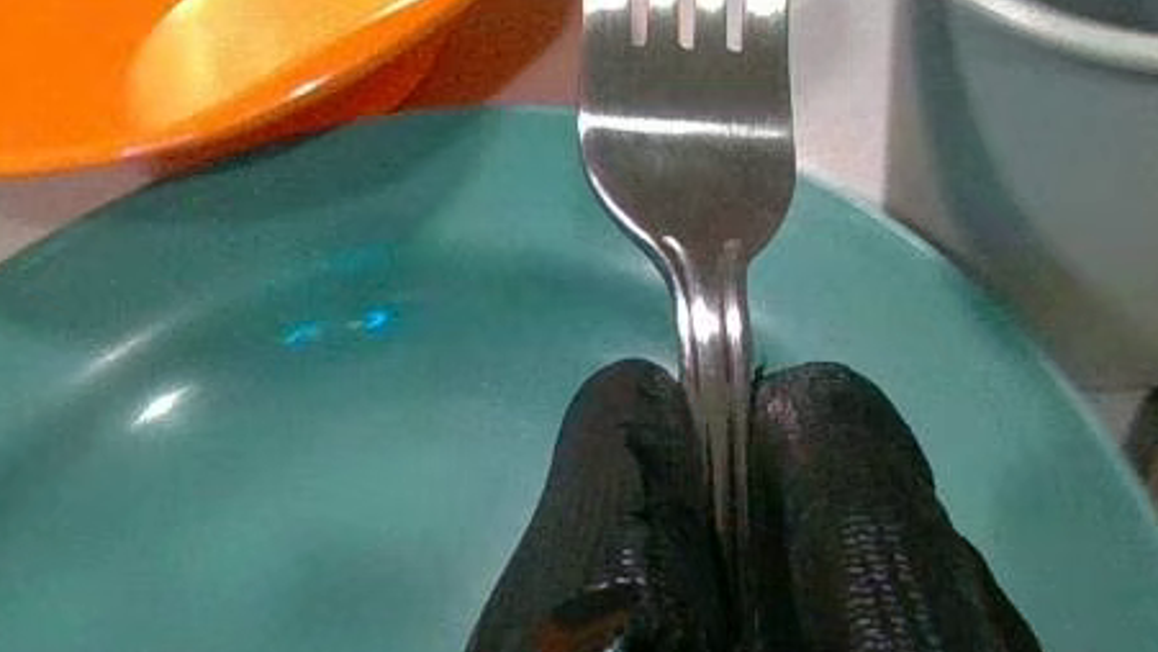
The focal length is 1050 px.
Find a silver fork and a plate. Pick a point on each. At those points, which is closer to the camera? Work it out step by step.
Silver fork: pixel (686, 121), depth ≈ 12.7 cm
Plate: pixel (178, 499), depth ≈ 17.8 cm
Comparison: 12.7 < 17.8
Closer to the camera: silver fork
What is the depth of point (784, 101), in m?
0.13
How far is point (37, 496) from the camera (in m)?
0.17
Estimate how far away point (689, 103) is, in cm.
12.8
